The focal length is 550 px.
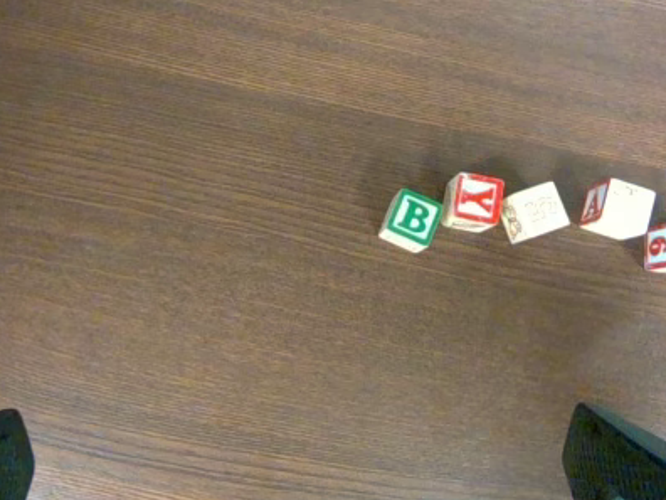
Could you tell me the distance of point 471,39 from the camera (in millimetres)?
407

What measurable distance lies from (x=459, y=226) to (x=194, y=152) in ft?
0.628

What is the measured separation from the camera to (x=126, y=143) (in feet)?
1.245

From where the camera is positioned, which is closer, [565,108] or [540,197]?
[540,197]

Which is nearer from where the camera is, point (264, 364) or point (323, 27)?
point (264, 364)

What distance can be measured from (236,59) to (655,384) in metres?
0.368

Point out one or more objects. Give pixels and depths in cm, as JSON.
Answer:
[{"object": "red-lettered cube", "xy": [475, 199], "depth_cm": 35.7}]

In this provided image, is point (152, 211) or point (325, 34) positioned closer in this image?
point (152, 211)

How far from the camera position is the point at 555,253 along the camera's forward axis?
0.388 meters

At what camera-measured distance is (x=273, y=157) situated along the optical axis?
385 mm

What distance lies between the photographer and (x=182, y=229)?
373mm

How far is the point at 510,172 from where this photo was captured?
394 millimetres

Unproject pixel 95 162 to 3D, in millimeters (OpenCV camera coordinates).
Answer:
(-169, -62, 376)

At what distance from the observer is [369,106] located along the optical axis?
15.53 inches

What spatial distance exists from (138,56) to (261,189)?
0.135 m

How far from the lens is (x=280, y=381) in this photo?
1.192 feet

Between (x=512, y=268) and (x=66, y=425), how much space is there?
0.318 m

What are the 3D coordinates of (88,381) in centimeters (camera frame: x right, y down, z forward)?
(-16.3, 8.7, 35.5)
